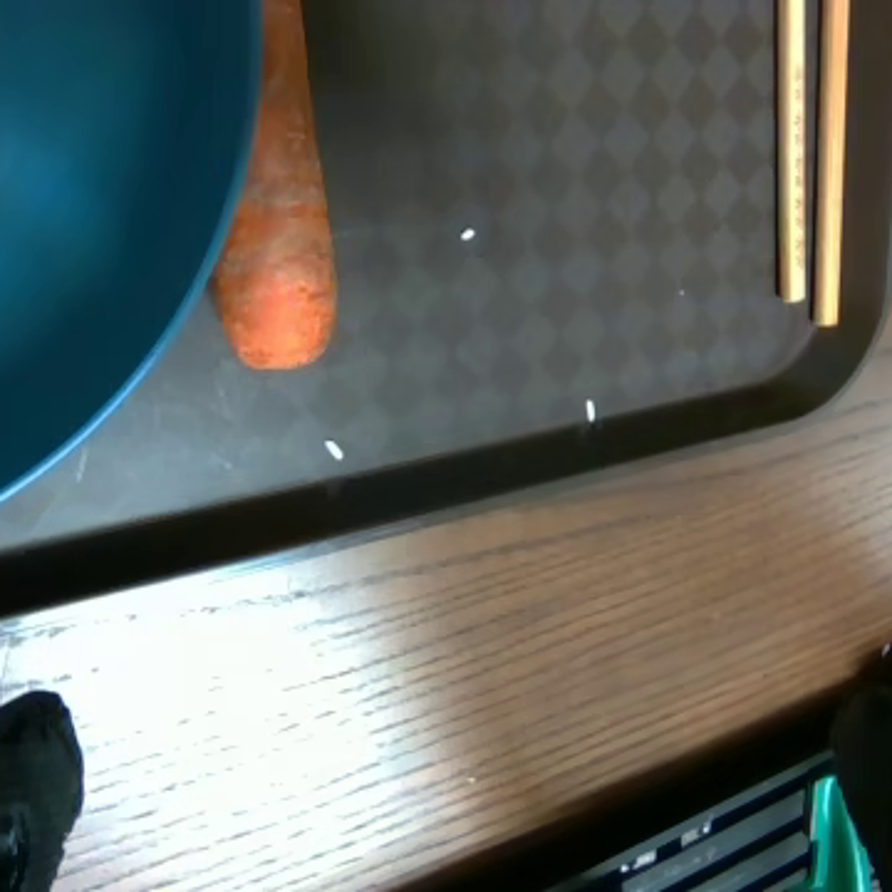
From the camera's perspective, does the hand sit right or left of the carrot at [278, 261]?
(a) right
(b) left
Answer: a
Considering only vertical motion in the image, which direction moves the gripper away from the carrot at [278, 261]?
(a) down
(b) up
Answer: a
